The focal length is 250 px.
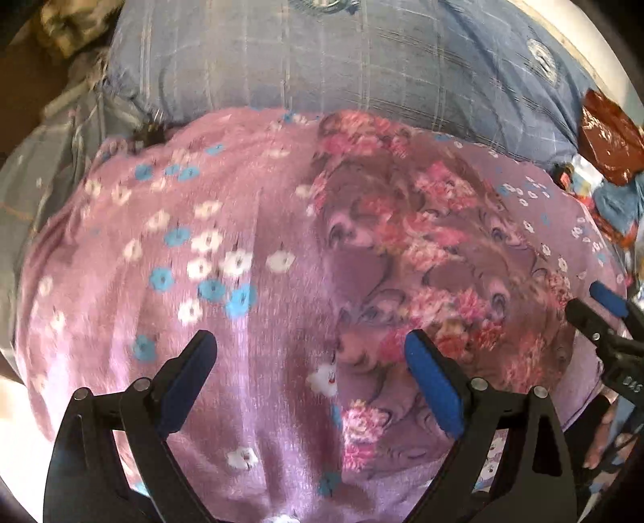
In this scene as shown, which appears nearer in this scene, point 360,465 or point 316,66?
point 360,465

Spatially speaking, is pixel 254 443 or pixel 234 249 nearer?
pixel 254 443

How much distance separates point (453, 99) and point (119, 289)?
24.05 inches

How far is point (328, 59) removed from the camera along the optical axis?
1.118ft

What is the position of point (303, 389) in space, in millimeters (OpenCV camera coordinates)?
(-5, 81, 146)

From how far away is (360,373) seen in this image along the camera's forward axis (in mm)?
117

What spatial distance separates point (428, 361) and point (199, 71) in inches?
21.99

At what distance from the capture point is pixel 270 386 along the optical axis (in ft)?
0.478

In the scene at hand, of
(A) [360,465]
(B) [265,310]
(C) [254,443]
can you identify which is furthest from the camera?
(B) [265,310]

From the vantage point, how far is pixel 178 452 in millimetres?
113

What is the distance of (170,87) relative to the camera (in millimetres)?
351

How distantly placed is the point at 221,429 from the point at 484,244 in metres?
0.221

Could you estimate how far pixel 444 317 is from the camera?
119 millimetres

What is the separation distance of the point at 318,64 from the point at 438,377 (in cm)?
49.2

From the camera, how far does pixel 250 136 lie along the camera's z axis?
313 mm

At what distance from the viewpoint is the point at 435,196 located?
0.568 feet

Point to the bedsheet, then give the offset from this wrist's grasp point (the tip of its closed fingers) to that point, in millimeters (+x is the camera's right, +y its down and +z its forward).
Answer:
(161, 282), offset (-126, -19, 51)

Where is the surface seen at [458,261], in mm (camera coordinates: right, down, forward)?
(92, -2, 136)
